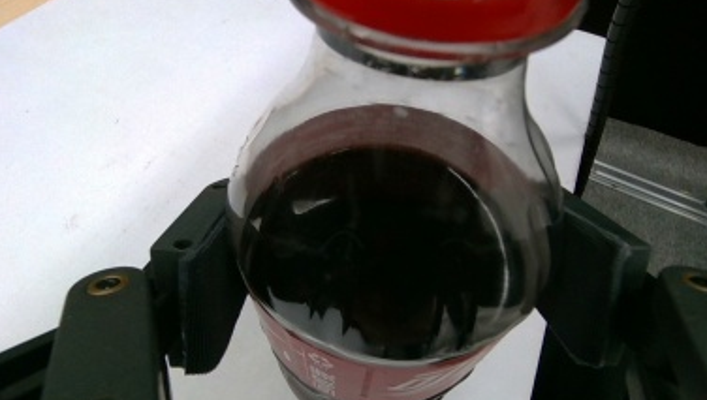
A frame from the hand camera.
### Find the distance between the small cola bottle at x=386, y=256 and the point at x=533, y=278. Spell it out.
Three centimetres

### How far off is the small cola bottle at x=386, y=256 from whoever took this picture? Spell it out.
Seven centimetres

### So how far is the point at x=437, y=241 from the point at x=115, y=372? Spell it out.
Five centimetres

